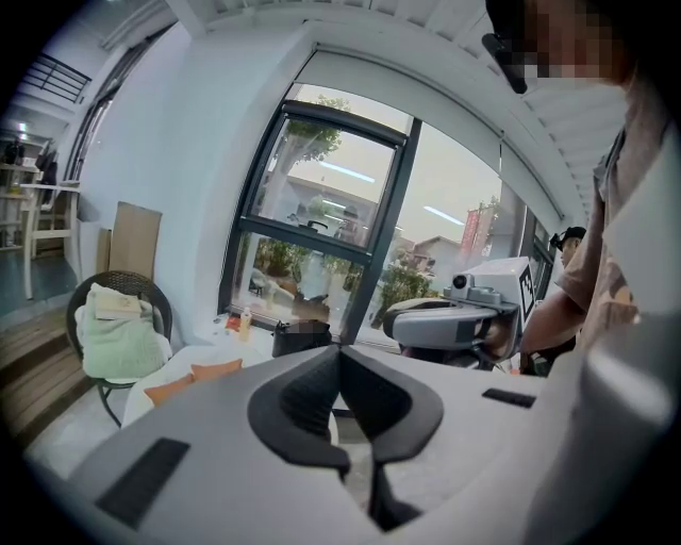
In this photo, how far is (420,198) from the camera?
3.344 ft

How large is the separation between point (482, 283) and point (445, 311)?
0.268 feet

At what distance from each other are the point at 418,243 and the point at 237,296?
139.6 cm

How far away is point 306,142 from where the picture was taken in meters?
0.90

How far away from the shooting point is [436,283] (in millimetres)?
1156

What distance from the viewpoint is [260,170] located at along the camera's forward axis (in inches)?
34.33

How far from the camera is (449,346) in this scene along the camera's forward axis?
0.11 m

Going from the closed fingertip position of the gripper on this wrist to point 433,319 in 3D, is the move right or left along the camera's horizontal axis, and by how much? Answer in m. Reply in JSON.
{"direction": "right", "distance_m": 0.067}

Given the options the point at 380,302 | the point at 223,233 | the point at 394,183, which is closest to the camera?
the point at 223,233

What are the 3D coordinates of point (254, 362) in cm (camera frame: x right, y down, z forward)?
(-38.8, 44.3, 63.4)

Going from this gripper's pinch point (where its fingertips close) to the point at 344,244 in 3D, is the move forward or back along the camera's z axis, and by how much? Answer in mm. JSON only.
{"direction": "forward", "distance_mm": 874}

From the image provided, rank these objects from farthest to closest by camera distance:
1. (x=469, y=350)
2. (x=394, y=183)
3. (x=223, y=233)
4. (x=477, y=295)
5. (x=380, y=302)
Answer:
(x=380, y=302) → (x=394, y=183) → (x=223, y=233) → (x=477, y=295) → (x=469, y=350)

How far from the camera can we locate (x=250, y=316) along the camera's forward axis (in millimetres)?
845

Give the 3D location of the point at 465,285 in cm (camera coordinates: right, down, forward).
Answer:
(14.7, 2.2, 15.8)

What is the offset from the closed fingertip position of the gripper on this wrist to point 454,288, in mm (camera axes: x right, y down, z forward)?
(134, -27, 61)

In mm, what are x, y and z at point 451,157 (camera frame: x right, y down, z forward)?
(887, -866, 959)

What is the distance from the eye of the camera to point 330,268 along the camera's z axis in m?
1.09

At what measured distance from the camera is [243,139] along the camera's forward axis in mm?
657

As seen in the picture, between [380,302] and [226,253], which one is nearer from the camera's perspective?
[226,253]

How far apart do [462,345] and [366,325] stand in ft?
3.69

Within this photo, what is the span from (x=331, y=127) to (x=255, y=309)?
4.587ft

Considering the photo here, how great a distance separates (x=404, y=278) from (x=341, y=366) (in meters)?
1.14

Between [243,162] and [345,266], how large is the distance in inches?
35.94

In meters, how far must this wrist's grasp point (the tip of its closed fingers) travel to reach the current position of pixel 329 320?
1.11

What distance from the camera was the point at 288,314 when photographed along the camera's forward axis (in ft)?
3.74

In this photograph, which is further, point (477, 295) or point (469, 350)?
point (477, 295)

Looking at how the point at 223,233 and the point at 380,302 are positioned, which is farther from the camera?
the point at 380,302
